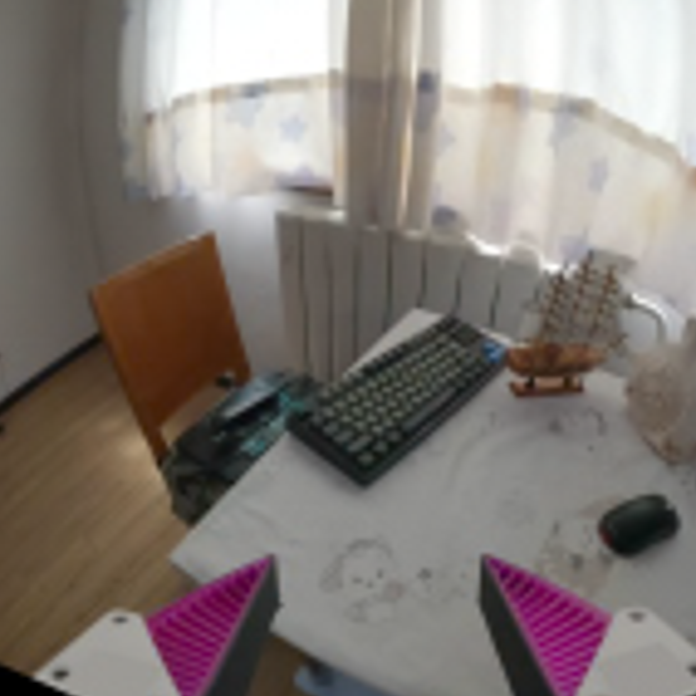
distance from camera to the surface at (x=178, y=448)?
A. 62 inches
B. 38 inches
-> B
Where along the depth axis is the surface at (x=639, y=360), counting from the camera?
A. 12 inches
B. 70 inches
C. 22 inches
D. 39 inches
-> C
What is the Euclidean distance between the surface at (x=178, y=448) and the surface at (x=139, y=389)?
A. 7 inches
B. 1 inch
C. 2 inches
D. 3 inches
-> A
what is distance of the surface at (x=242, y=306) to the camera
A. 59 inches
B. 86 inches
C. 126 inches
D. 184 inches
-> A
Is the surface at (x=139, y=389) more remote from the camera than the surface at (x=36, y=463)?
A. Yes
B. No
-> B
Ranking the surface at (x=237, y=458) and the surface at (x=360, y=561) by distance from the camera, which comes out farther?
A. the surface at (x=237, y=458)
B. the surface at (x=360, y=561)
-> A
